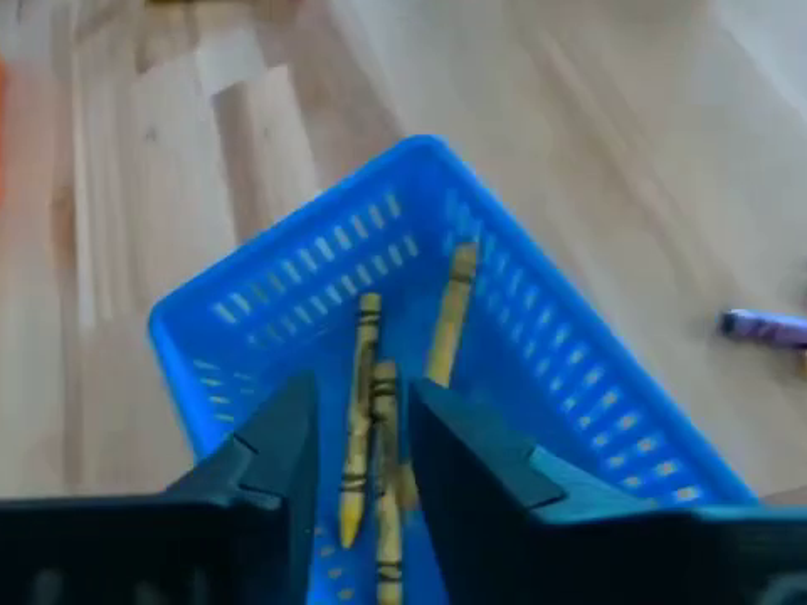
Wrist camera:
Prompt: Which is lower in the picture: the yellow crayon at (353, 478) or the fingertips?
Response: In the picture, the yellow crayon at (353, 478) appears lower than the fingertips.

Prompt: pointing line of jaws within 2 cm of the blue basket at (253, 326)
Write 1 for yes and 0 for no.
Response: 0

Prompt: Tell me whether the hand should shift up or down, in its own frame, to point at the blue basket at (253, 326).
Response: Move the gripper down.

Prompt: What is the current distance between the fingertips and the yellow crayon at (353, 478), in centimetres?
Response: Around 9.2 cm to the yellow crayon at (353, 478).

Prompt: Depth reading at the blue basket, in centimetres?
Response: Maybe 20.6 cm.

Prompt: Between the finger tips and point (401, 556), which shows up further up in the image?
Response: In the image, the finger tips appear further up.

